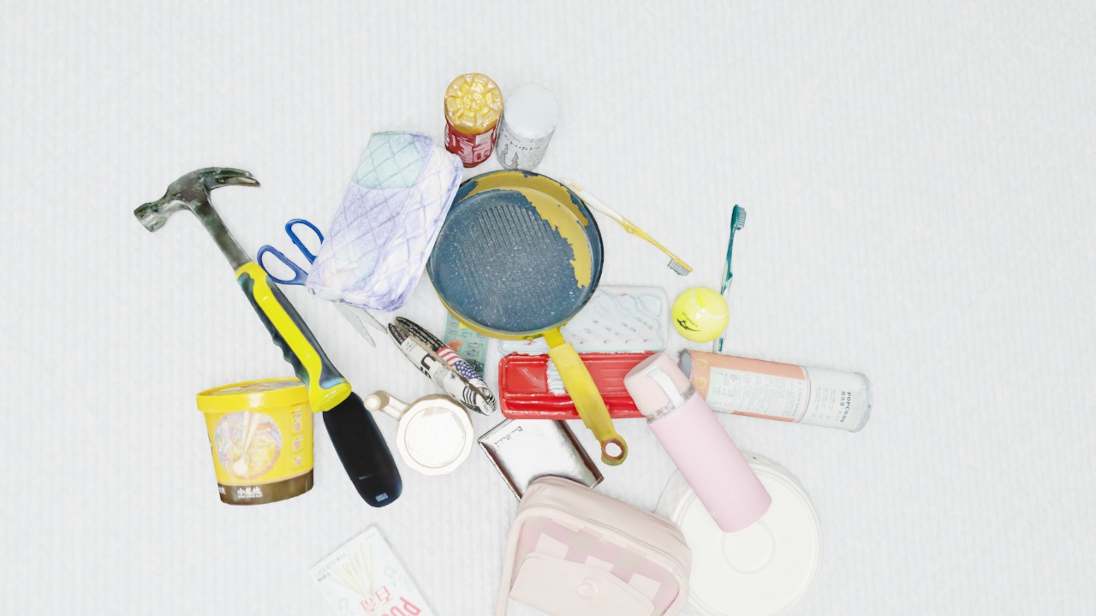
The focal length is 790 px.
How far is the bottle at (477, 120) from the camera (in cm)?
83.4
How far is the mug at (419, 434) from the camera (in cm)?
83.6
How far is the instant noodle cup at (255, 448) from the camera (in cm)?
81.4
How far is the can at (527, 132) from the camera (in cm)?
85.5
